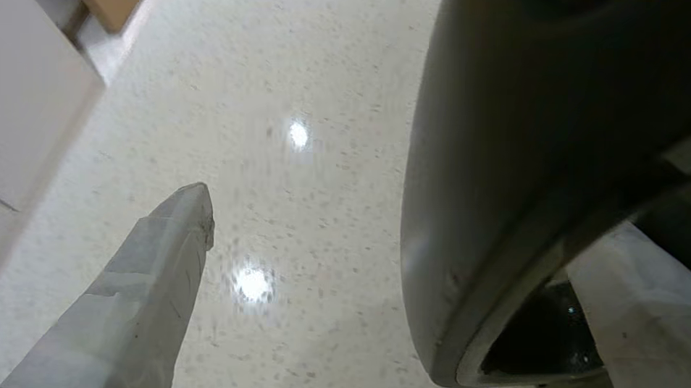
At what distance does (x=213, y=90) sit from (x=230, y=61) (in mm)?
29

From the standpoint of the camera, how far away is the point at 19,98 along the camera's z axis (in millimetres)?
1099

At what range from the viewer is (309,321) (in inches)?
9.31

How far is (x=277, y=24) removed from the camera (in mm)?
361

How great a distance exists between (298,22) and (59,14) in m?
1.305

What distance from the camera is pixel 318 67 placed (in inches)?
13.05

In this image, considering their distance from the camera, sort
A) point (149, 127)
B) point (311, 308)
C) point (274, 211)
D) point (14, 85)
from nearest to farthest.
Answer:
point (311, 308)
point (274, 211)
point (149, 127)
point (14, 85)

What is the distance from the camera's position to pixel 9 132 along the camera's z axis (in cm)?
107.3

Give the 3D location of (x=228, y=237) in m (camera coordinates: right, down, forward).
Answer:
(-0.068, 0.025, 0.268)

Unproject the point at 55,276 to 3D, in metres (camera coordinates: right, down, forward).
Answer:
(-0.172, 0.049, 0.268)

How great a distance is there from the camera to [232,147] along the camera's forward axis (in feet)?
0.994

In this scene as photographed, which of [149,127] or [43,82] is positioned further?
[43,82]

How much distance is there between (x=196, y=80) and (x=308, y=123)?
0.096m

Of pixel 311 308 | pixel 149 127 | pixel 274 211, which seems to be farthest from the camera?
pixel 149 127

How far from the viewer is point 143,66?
355 millimetres

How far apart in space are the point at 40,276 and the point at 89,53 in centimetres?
138.0

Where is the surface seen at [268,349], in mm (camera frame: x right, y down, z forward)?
(-40, 78, 231)

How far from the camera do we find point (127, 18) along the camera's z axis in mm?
1540

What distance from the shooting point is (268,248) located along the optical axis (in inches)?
10.30

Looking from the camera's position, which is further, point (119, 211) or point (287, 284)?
point (119, 211)

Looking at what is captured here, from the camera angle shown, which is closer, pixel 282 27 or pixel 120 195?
pixel 120 195

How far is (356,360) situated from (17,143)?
3.904 feet

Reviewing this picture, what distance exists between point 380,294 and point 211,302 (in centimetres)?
9.1
